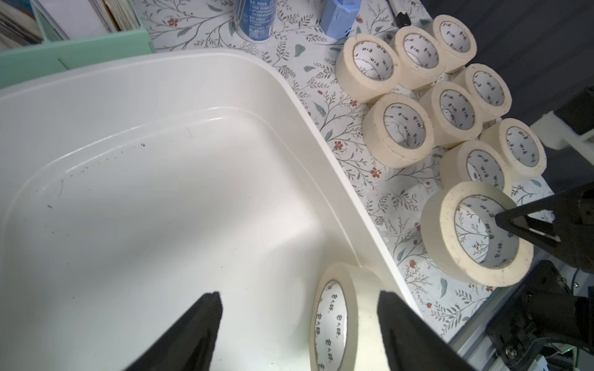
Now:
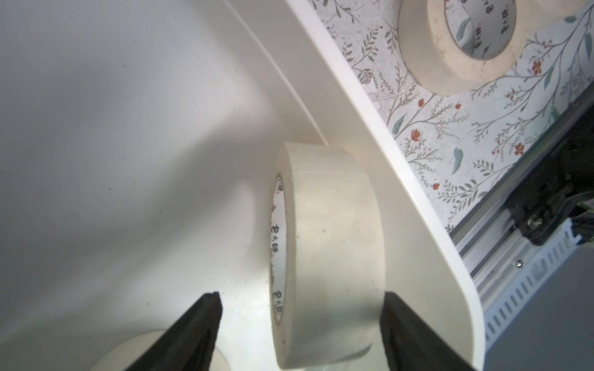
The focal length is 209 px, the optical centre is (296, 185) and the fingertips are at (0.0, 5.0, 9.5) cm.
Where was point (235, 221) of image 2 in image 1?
[290, 305]
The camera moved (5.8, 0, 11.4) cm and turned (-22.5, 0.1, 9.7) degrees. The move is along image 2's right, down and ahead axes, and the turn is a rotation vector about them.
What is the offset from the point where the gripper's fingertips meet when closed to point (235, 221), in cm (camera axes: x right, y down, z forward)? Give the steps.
Same point in image 1: (290, 305)
Lens distortion: small
Without the rotation = (290, 305) rotated by (22.5, -0.1, -9.7) degrees = (302, 212)
Shift in x = 302 - 235 = 67 px
Pixels from centre = 302 - 296 = 6 px
Depth = (focal length · move right - pixels from centre · move ahead) / shift = (209 · 5.8 - 6 · 11.4) / 67 = (1212.2 - 68.4) / 67 = 1143.8 / 67 = 17.1 cm
Right of the camera = (x - centre x) · depth / focal length = (235 - 296) · 17.1 / 209 = -5.0 cm
Down from the camera = (y - centre y) · depth / focal length = (221 - 185) · 17.1 / 209 = 2.9 cm
Offset = (right, down, depth) - fingertips = (-5.0, 2.9, 17.1) - (0.0, 5.0, 9.5) = (-5.0, -2.1, 7.6) cm
Would the fingertips close on that exact spot? no
